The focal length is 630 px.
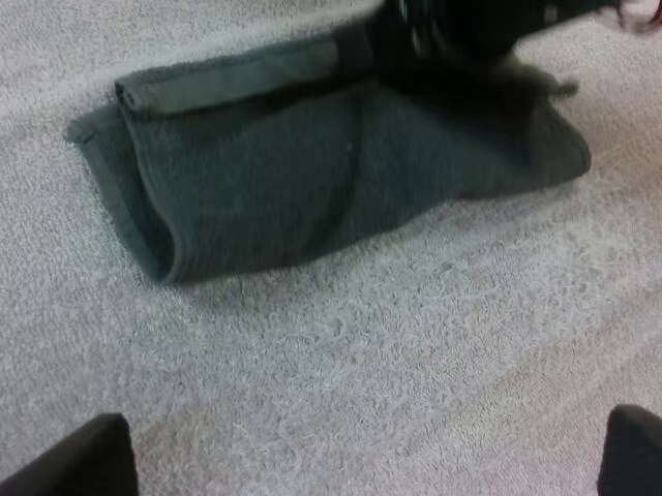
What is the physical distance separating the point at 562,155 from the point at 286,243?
0.670 feet

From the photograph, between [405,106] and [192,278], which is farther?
[405,106]

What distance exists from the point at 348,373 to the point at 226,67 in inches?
6.82

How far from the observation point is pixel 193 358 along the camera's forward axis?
0.292 meters

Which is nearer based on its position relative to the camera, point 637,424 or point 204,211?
point 637,424

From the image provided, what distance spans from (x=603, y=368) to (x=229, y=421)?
0.726ft

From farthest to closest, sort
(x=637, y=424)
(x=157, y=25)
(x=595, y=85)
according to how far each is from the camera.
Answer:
(x=595, y=85) → (x=157, y=25) → (x=637, y=424)

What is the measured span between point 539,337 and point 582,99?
18.1 centimetres

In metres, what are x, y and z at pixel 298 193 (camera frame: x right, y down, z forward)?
(-0.024, -0.034, 0.324)

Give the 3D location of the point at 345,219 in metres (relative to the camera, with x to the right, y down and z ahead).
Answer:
(0.001, -0.021, 0.339)

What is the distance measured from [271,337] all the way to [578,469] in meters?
0.183

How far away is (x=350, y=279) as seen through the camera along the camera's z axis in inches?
13.12

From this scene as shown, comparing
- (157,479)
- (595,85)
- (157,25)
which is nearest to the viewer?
(157,479)

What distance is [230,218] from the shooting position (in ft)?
1.002

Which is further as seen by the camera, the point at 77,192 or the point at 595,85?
the point at 595,85

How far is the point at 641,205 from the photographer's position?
42.7 cm

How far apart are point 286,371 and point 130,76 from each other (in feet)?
0.552

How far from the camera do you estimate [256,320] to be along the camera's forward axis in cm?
30.8

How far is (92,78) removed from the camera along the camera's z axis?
1.049 ft

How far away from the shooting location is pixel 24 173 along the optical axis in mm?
293

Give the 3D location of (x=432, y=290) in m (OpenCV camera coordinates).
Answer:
(0.049, 0.018, 0.349)

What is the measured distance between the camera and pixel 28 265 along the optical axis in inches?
11.03

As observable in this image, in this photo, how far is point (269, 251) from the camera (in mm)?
316
